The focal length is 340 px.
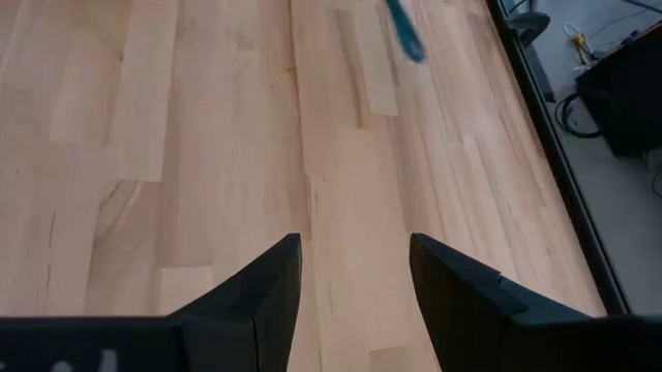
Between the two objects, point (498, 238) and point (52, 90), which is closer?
point (52, 90)

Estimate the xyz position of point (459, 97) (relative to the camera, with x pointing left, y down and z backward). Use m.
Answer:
(-0.195, -0.136, -0.495)

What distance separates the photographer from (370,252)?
0.349m

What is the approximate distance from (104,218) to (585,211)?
58.8 cm

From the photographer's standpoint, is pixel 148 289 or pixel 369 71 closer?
pixel 148 289

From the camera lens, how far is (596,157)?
2.013 metres

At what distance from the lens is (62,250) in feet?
0.851

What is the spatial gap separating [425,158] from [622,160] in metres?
2.410

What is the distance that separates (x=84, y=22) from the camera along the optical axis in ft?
1.117

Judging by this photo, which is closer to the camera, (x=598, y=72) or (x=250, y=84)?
(x=250, y=84)

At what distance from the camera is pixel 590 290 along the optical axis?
43.7 cm

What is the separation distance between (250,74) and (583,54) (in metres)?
3.144

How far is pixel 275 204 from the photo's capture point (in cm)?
33.4

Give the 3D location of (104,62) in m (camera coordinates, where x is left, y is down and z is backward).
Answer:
(0.225, -0.127, -0.332)

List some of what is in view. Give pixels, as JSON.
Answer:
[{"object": "teal cable", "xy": [407, 37]}]

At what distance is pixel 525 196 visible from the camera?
1.517 ft

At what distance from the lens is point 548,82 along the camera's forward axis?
2.272 metres

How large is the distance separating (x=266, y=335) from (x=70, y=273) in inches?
10.70
